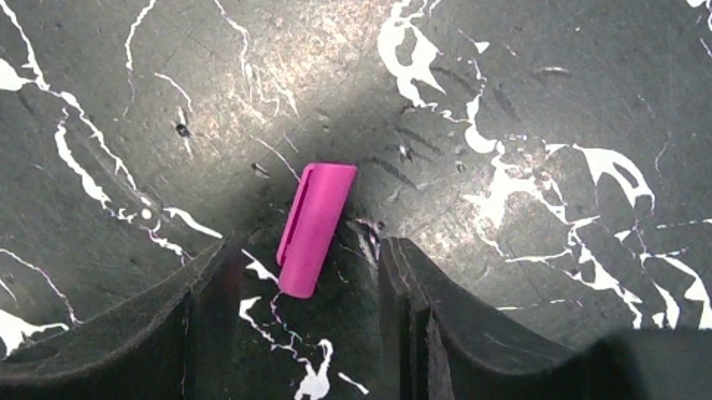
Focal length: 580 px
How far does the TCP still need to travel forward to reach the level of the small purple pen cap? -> 24 mm.
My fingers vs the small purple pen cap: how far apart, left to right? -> 4 mm to the right.
